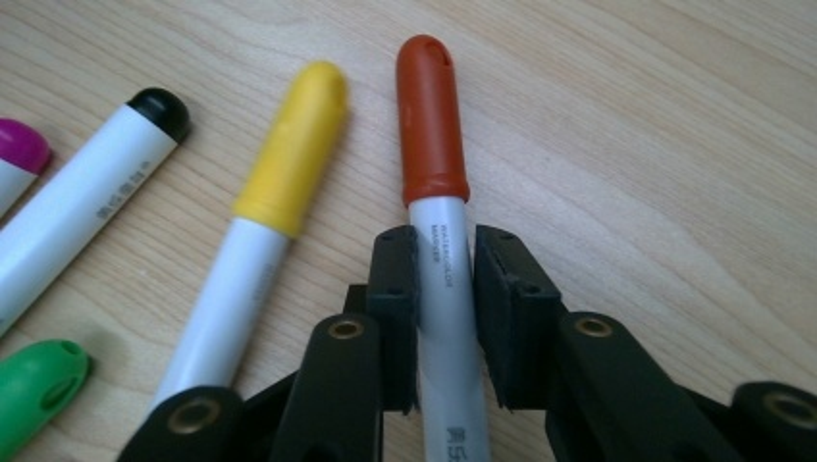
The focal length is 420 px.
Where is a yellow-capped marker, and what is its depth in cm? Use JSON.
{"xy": [270, 206], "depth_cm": 10.3}
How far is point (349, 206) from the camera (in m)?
0.117
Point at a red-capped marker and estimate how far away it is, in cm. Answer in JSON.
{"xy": [434, 183], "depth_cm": 8.7}
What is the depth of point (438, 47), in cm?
9.3
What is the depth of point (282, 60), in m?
0.125
